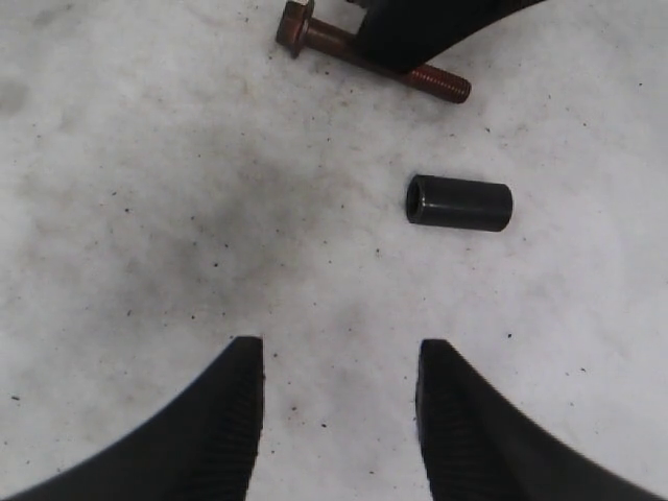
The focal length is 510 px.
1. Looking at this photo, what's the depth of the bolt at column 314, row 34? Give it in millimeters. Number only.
178
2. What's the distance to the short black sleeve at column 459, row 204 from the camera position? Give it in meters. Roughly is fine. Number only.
0.18
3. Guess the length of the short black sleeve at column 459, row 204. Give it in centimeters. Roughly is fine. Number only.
4
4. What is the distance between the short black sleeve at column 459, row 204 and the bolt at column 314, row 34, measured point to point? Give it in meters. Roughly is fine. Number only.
0.08
